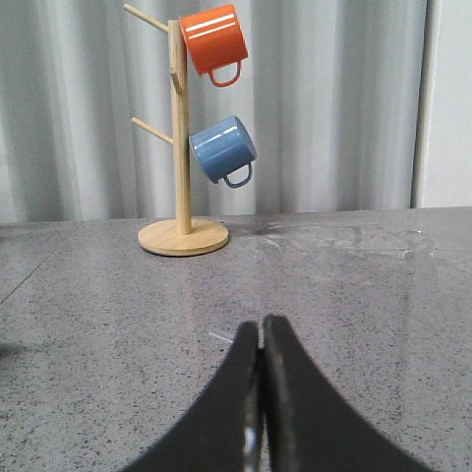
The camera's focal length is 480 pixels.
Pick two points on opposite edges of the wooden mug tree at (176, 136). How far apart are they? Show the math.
True size ≈ 27.3 cm
Opposite edges: (170, 21), (184, 254)
Apparent size = √((184 - 170)² + (254 - 21)²) = 233 px
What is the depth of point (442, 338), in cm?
42.2
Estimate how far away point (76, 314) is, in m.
0.47
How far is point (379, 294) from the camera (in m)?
0.51
